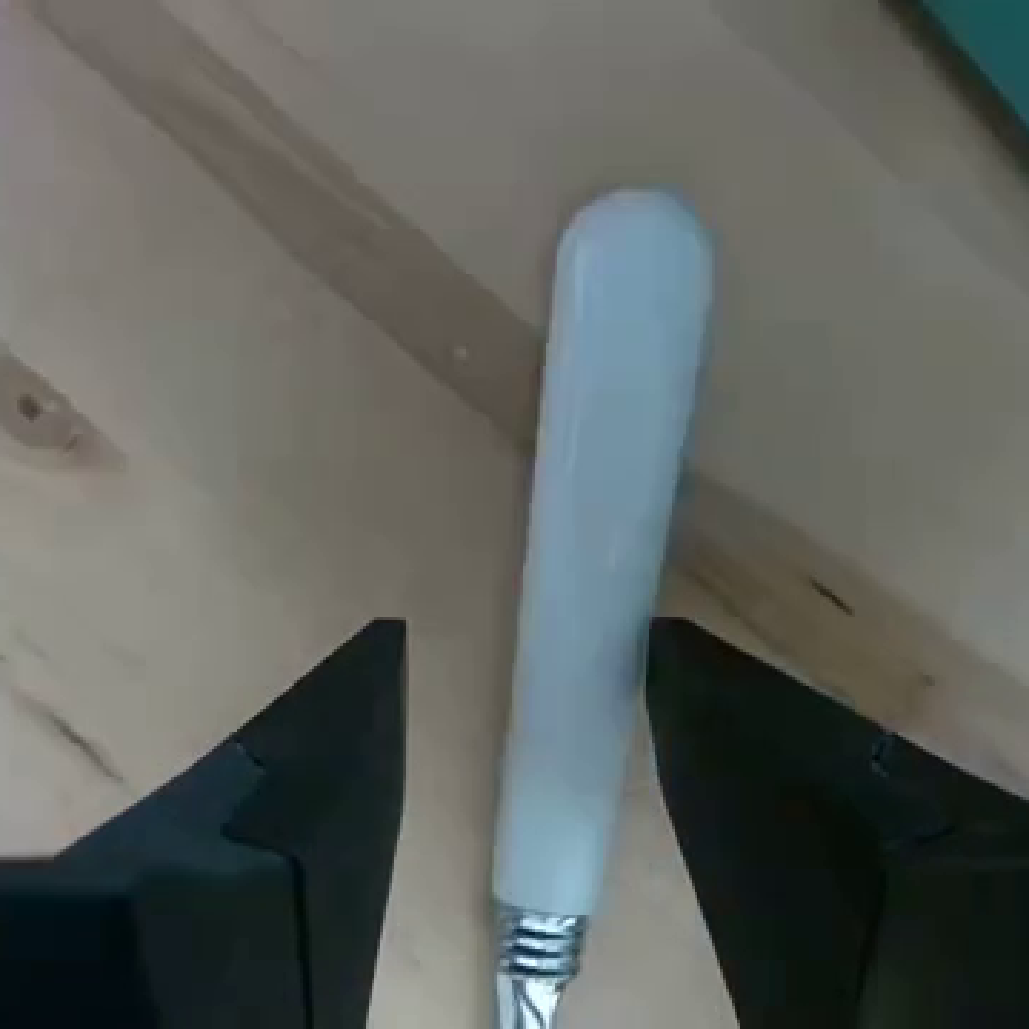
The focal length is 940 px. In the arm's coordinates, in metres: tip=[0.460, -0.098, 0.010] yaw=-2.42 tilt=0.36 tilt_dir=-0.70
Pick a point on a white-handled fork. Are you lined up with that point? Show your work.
White-handled fork: pixel (607, 490)
Where the gripper would land: (552, 661)
Error right in the picture: about 0.006 m
Error up in the picture: about 0.021 m
Picture right, in the arm's axes = (cos(yaw), sin(yaw)) = (cos(-2.42), sin(-2.42)) = (-0.751, -0.661)
Picture up, in the arm's axes = (-sin(yaw), cos(yaw)) = (0.661, -0.751)
Move = error right * picture right + error up * picture up = 0.006 * (-0.751, -0.661) + 0.021 * (0.661, -0.751) = (0.009, -0.020) m
Target = tip + move = (0.460, -0.098) + (0.009, -0.020) = (0.469, -0.118) m
Distance to move = sqrt(0.009^2 + (-0.020)^2) = 0.022 m
Lined up (within 0.02 m)? 0.022 >= 0.02, so no
